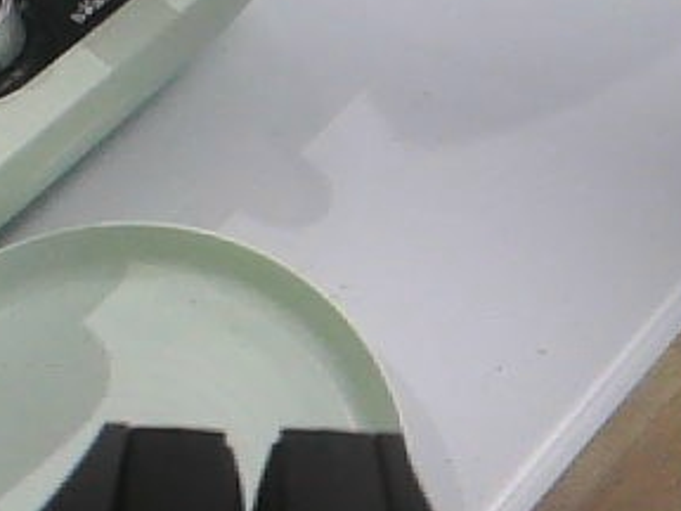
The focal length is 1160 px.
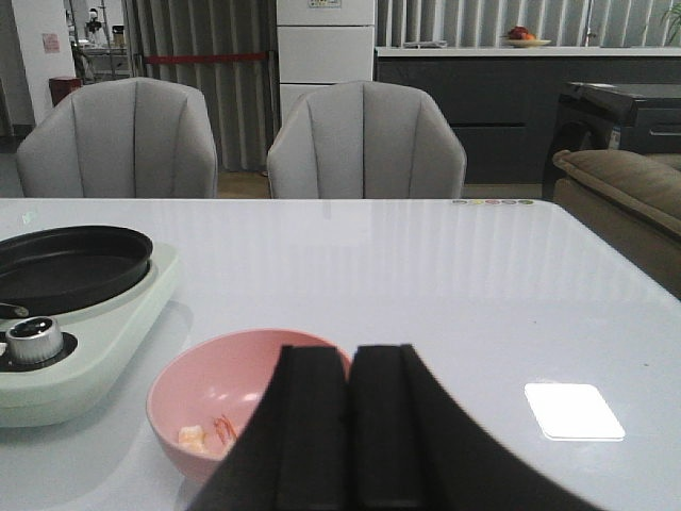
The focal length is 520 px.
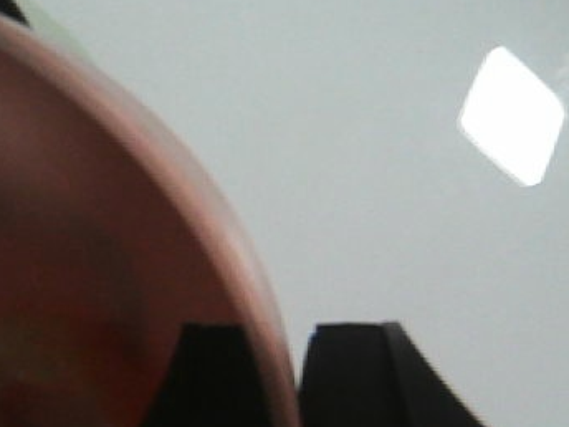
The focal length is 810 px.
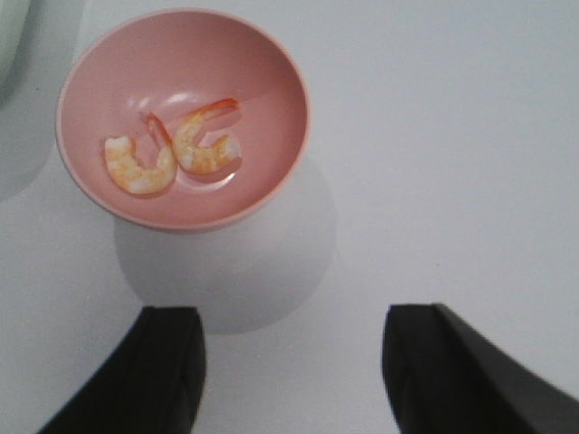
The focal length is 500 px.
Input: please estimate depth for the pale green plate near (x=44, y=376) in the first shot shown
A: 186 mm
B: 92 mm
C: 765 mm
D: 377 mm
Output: D
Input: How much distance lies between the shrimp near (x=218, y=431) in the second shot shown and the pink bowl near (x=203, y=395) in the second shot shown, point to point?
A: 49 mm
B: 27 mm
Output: B
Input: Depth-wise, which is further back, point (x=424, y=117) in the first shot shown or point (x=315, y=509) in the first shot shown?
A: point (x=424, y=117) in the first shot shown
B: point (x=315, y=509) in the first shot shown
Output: A
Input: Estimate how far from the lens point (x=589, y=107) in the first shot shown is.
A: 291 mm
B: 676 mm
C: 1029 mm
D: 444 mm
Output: D
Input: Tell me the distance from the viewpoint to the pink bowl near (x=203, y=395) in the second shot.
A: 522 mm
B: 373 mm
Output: B
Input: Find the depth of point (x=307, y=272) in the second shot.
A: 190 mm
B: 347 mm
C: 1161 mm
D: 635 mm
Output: D
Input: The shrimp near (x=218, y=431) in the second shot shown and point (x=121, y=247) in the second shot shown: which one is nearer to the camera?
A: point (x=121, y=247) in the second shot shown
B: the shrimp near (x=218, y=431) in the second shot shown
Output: B
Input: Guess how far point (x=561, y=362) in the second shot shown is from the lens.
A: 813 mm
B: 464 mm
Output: B
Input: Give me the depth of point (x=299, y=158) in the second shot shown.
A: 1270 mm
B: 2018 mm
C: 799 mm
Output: A
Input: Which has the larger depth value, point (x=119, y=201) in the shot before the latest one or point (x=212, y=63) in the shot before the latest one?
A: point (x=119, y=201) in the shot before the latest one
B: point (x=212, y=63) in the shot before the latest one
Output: B
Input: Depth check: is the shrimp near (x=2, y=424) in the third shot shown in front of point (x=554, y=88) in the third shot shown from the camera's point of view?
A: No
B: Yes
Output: B
